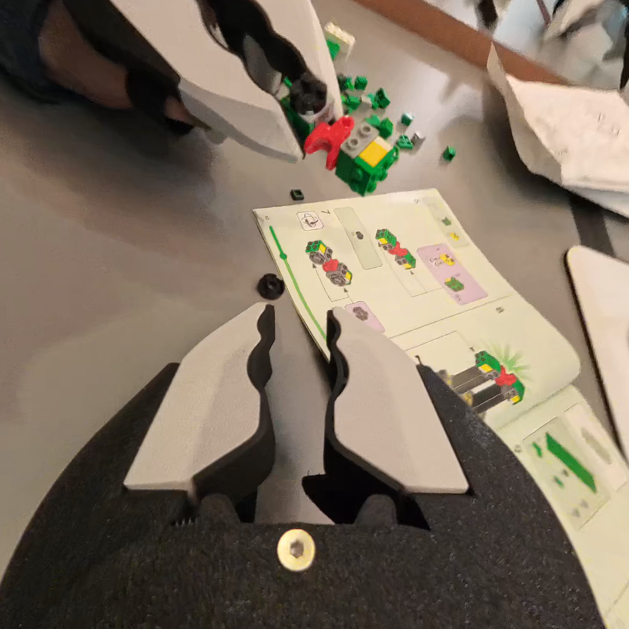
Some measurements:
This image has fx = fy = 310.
Input: Between the spot at pixel (320,480) and the spot at pixel (249,316), which is at greater depth?
Output: the spot at pixel (320,480)
Input: What's the length of the vector from the spot at pixel (345,188) to the spot at pixel (76,199)?
Output: approximately 181 millimetres
Input: i need the depth for the spot at pixel (345,188)
Output: approximately 257 millimetres
Input: Depth of the spot at pixel (76,199) from the viewer?
Output: approximately 176 millimetres
Input: If I'm looking through this camera, how far away is the spot at pixel (156,355)?
Output: approximately 153 millimetres
Input: Estimate the distance from the camera to the spot at pixel (9,183).
Output: approximately 167 millimetres
Input: Length of the straight line joining the spot at pixel (249,316) and the spot at pixel (156,355)?
Output: approximately 69 millimetres
Input: Looking at this photo, what's the depth of the spot at pixel (90,229)?
Output: approximately 171 millimetres
